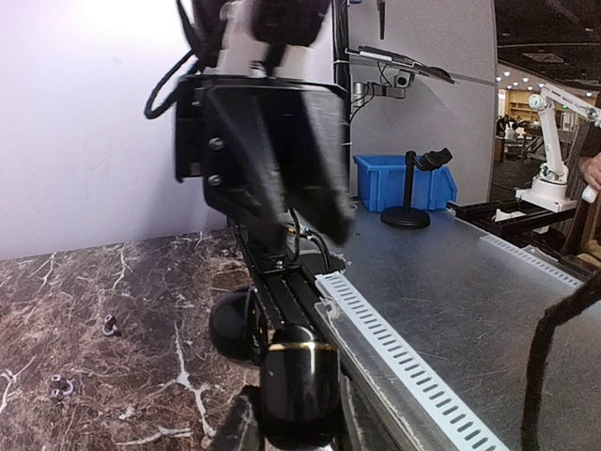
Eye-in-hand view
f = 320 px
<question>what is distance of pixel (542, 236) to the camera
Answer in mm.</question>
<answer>641 millimetres</answer>
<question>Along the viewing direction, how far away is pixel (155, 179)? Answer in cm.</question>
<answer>67.6 centimetres</answer>
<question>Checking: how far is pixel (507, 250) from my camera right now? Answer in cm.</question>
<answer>52.2 centimetres</answer>
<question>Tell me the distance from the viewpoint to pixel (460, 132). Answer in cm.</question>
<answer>113.3 centimetres</answer>
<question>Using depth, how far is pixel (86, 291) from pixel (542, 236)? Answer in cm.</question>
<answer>98.0 centimetres</answer>
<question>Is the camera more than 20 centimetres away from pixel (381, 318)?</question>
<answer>yes</answer>
